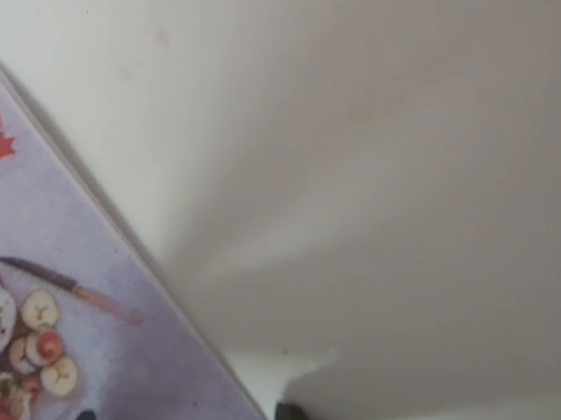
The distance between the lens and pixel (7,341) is 9.7 cm.
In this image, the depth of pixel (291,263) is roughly 8.8 cm.
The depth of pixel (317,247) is 8.4 cm.
